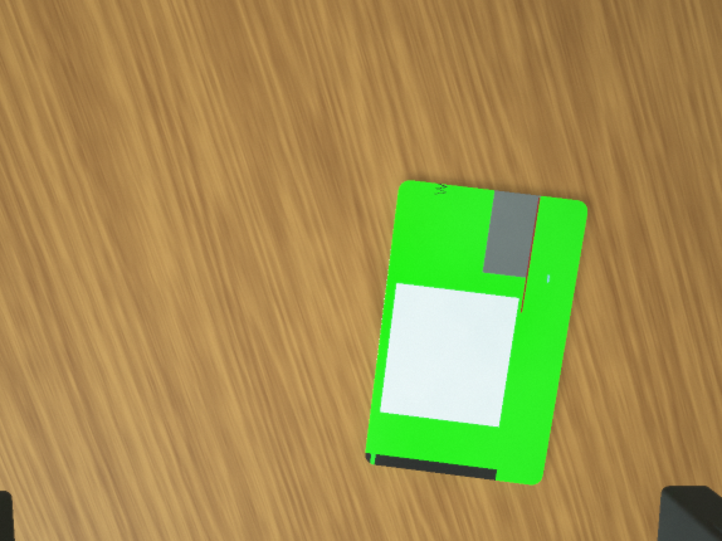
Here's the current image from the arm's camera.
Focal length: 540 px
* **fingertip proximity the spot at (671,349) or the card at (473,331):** the card at (473,331)
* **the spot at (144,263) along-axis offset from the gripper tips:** 0.075 m
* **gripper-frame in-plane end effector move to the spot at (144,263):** left: 0.059 m; up: 0.038 m
